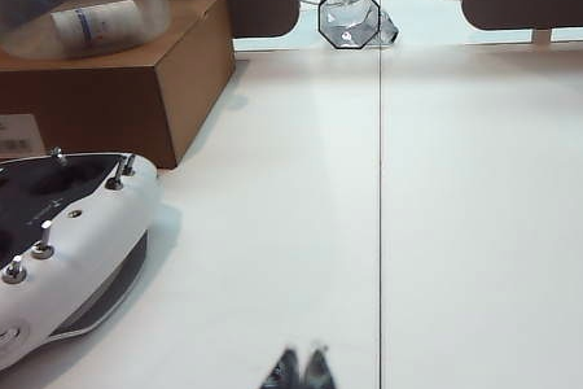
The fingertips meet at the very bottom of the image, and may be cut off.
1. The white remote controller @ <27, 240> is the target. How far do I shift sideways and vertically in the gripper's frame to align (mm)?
Left by 167 millimeters and down by 117 millimeters.
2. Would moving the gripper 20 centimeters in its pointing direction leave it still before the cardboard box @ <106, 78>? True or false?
True.
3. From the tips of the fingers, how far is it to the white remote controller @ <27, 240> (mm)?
About 270 millimeters.
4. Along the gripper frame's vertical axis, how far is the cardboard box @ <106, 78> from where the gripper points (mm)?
Down by 98 millimeters.
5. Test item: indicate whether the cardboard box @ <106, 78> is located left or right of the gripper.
Left.
